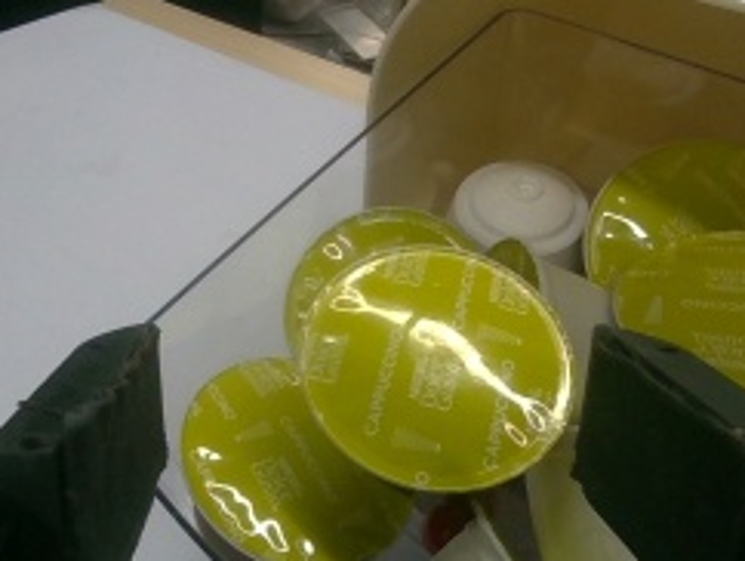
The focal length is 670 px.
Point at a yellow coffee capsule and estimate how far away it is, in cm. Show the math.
Position in the image: (435, 349)
Edges: (305, 384), (568, 355)
Size in the image = √((568 − 305)² + (384 − 355)²) = 265 px
Physical size ≈ 4.9 cm
Depth = focal length × physical size / size in the image = 670 × 4.9 / 265 = 12.4 cm
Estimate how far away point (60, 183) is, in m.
0.422
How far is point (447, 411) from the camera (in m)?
0.121
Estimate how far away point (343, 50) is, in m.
1.942
